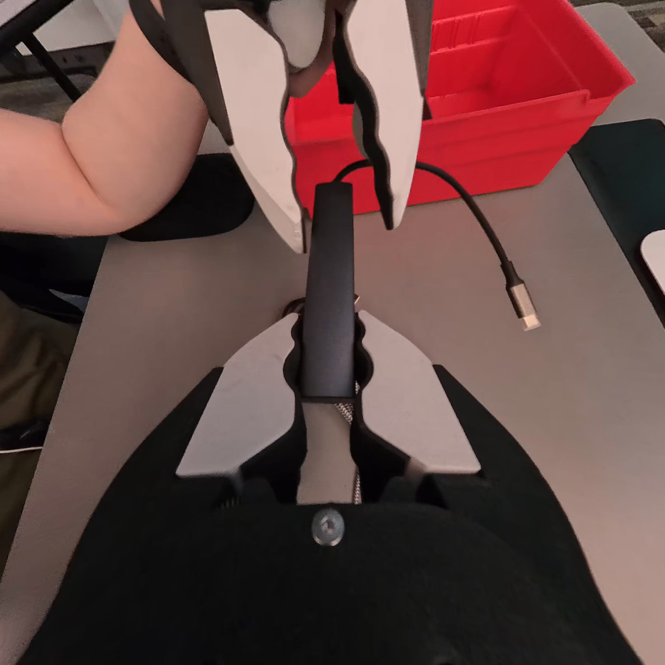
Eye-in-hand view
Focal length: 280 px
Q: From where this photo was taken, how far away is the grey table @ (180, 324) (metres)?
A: It's about 0.301 metres away.
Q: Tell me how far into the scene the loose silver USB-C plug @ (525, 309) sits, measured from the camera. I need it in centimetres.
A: I'd say 17.2 centimetres.
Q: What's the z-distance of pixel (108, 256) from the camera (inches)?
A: Around 13.6 inches.
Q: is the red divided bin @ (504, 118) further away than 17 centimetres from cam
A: yes
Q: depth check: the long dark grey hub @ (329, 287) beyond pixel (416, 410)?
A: yes
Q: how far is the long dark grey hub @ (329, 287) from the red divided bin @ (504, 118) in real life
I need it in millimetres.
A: 242 millimetres or so.
